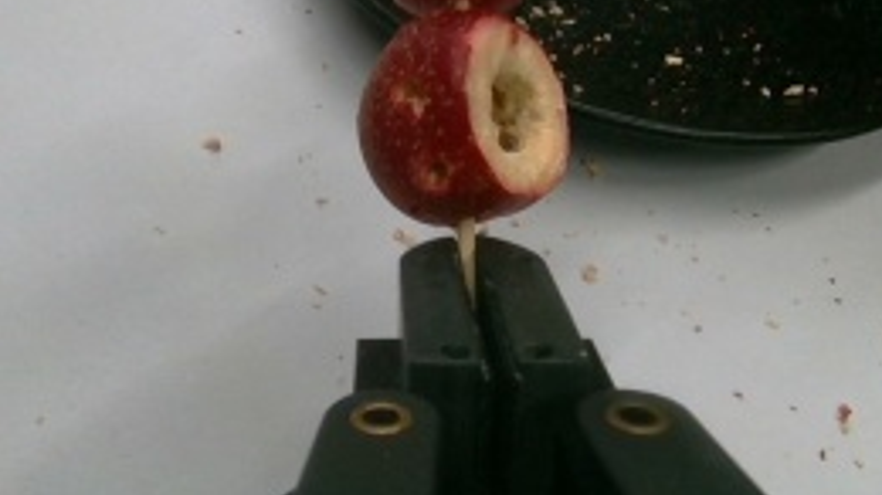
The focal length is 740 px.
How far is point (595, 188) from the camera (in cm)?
19.1
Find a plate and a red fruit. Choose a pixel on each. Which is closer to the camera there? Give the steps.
Plate: pixel (741, 11), depth ≈ 23.5 cm
Red fruit: pixel (463, 100), depth ≈ 7.8 cm
Depths: 7.8 < 23.5
Answer: red fruit
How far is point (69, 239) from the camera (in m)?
0.163
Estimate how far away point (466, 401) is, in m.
0.078
